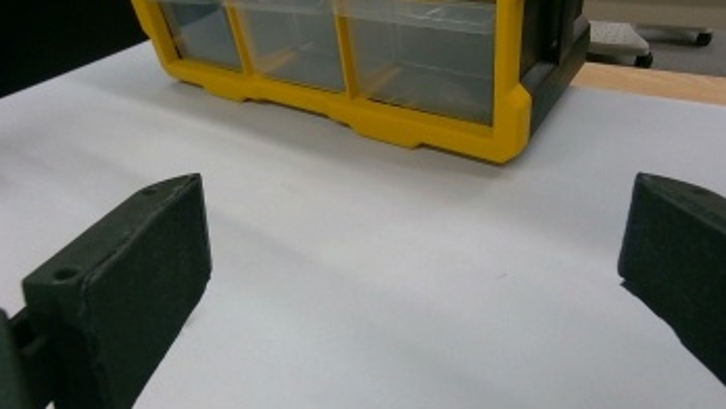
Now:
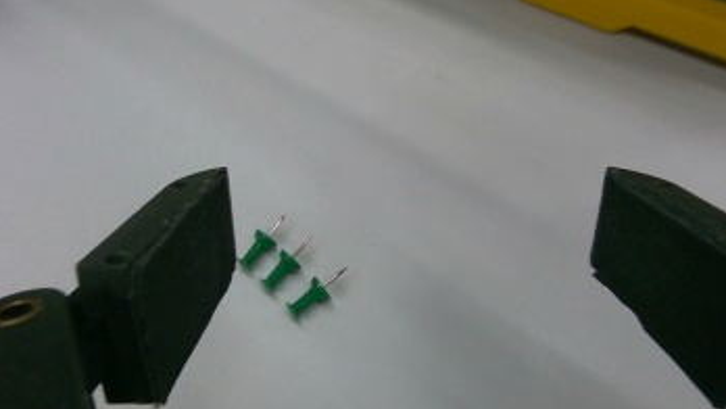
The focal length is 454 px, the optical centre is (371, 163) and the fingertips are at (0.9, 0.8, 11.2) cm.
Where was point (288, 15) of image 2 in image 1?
[200, 160]
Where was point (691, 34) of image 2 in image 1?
[451, 143]
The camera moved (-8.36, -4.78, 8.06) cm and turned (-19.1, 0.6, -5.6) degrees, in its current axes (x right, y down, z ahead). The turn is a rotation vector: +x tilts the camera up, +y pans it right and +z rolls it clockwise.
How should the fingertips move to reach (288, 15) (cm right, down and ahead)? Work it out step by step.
In image 1: (200, 160)
Lens distortion: small
With the camera's turn undone = (200, 160) rotated by (19.1, -0.6, 5.6) degrees = (192, -17)
Parallax in x = 192 − 288 = -96 px
Pixels from centre = 192 − 371 = -179 px
Depth = (focal length × move right − pixels from centre × move ahead) / parallax = (454 × (-8.36) − (-179) × 8.06) / (-96) = (-3795.44 − (-1442.74)) / (-96) = -2352.7 / (-96) = 24.5 cm
Right of the camera = (x − centre x) × depth / focal length = (288 − 371) × 24.5 / 454 = -4.5 cm
Down from the camera = (y − centre y) × depth / focal length = (15 − 163) × 24.5 / 454 = -8.0 cm
From the fingertips = (right, down, depth) − fingertips = (-4.5, -8.0, 24.5) − (0.9, 0.8, 11.2) = (-5.4, -8.8, 13.3) cm
Between the fingers? no
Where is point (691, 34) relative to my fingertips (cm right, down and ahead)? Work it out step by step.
In image 1: (451, 143)
Lens distortion: small
With the camera's turn undone = (451, 143) rotated by (19.1, -0.6, 5.6) degrees = (461, -8)
Parallax in x = 461 − 691 = -230 px
Pixels from centre = 461 − 371 = 90 px
Depth = (focal length × move right − pixels from centre × move ahead) / parallax = (454 × (-8.36) − 90 × 8.06) / (-230) = (-3795.44 − 725.4) / (-230) = -4520.84 / (-230) = 19.7 cm
Right of the camera ≈ 14.0 cm
Down from the camera ≈ -5.7 cm
From the fingertips = (right, down, depth) − fingertips = (14.0, -5.7, 19.7) − (0.9, 0.8, 11.2) = (13.1, -6.5, 8.5) cm
Between the fingers? no
